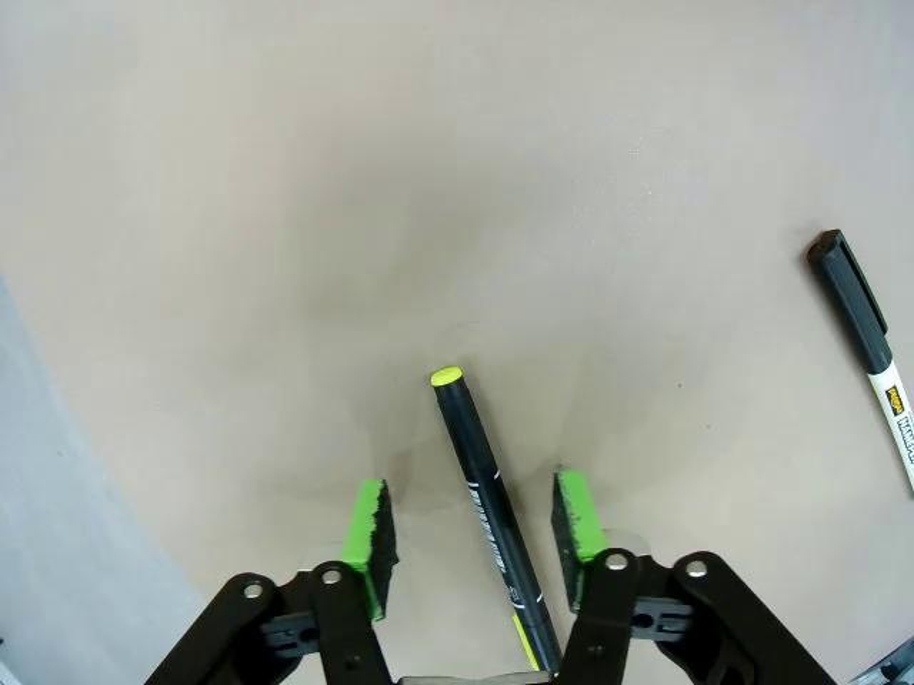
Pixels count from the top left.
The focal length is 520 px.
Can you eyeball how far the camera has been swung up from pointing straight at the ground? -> 15°.
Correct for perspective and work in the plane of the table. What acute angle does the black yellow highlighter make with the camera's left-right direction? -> 72°.
